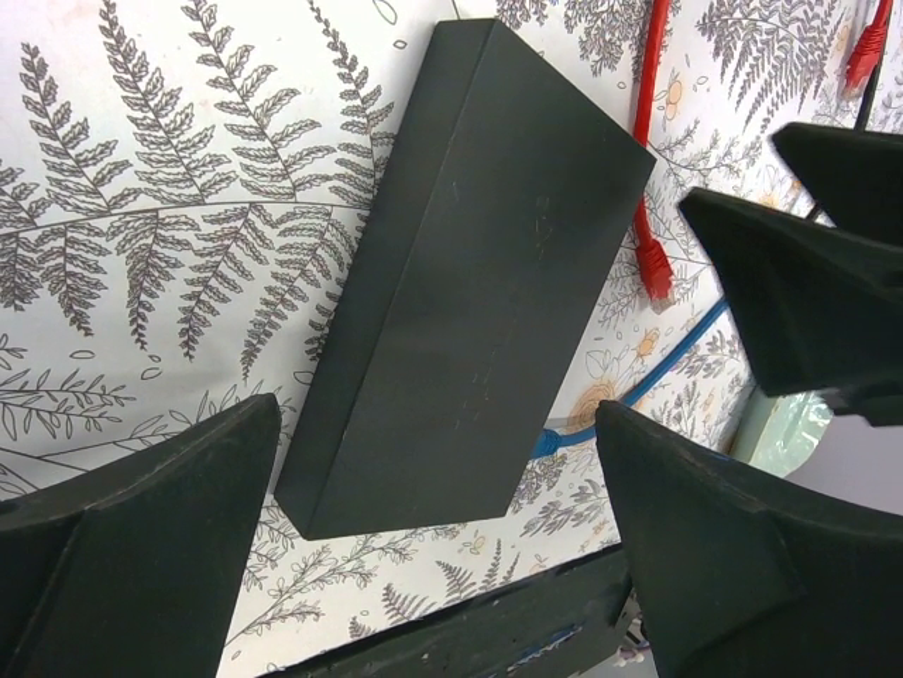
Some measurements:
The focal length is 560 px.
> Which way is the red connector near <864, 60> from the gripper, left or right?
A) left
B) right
B)
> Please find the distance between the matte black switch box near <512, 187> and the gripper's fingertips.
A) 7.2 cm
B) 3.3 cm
A)
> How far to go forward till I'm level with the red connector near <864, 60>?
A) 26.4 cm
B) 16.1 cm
A)
